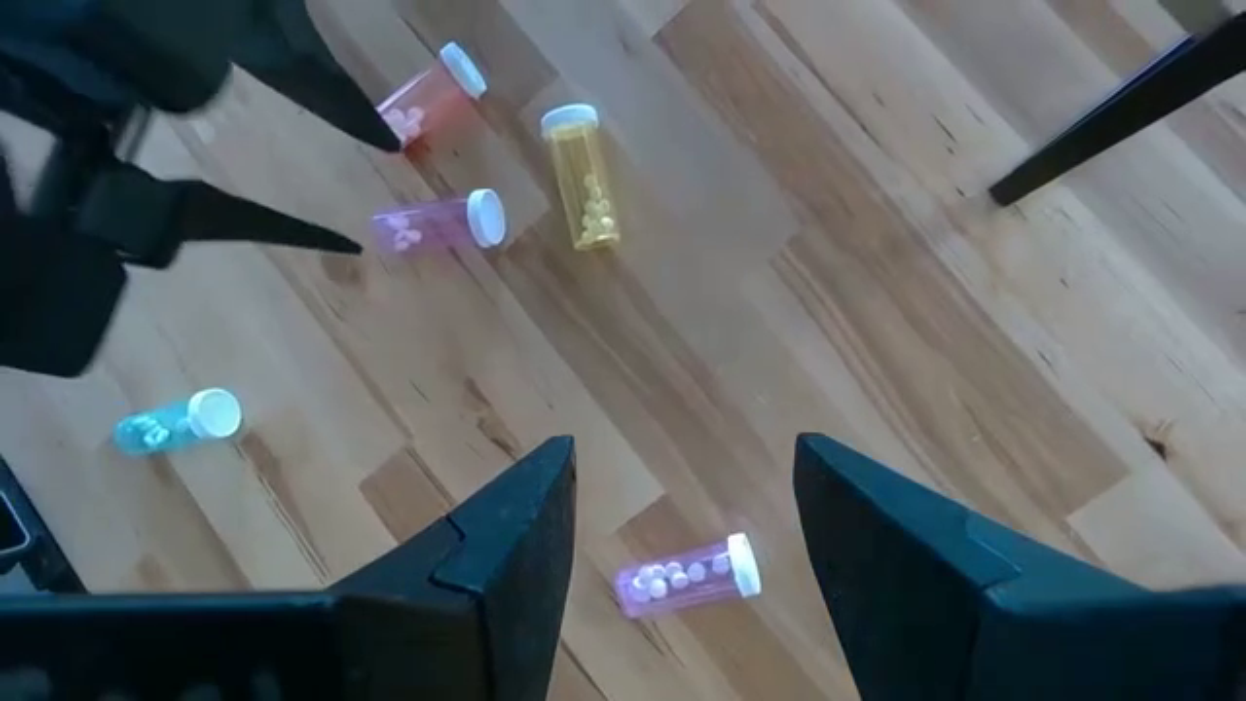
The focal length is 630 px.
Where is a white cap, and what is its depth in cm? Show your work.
Position in the image: (460, 67)
Endpoints: (445, 45), (482, 95)
Apparent span = √((482 - 445)² + (95 - 45)²) = 62 px
True span ≈ 3.2 cm
Depth = focal length × true span / apparent span = 630 × 3.2 / 62 = 32.5 cm
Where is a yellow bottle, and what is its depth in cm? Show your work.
Position in the image: (569, 125)
Endpoints: (565, 105), (598, 246)
Apparent span = √((598 - 565)² + (246 - 105)²) = 145 px
True span ≈ 6.8 cm
Depth = focal length × true span / apparent span = 630 × 6.8 / 145 = 29.5 cm
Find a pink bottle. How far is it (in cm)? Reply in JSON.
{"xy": [435, 98], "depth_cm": 32.3}
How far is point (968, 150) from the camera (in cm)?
28.0
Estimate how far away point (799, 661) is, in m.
0.30
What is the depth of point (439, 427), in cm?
32.5
